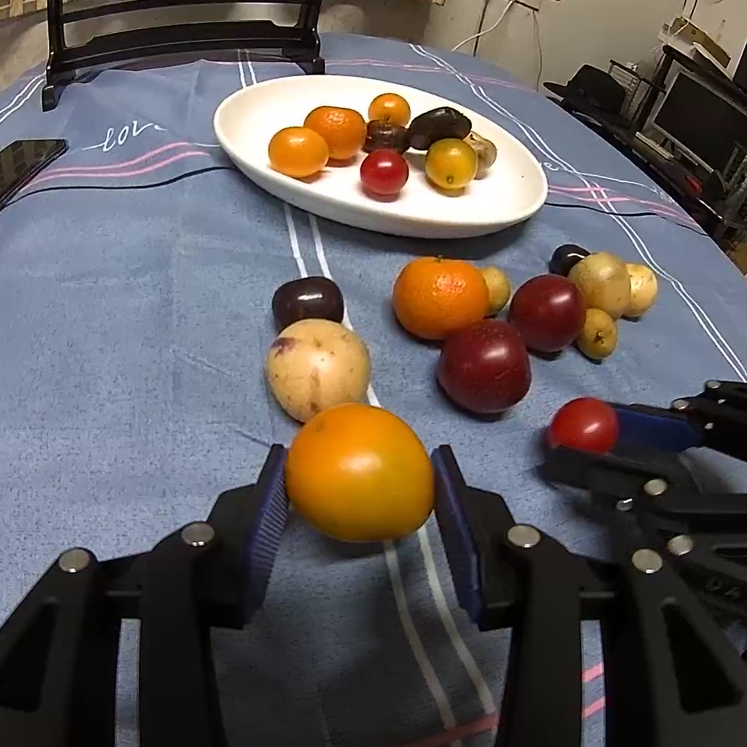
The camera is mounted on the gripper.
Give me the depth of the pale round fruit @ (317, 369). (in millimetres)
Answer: 149 mm
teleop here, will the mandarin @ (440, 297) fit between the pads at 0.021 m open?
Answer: Nope
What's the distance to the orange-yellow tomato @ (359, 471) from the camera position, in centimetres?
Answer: 9.8 cm
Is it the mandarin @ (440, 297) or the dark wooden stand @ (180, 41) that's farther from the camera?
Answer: The dark wooden stand
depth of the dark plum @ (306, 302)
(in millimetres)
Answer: 178 mm
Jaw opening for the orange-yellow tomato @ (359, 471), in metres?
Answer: 0.038 m
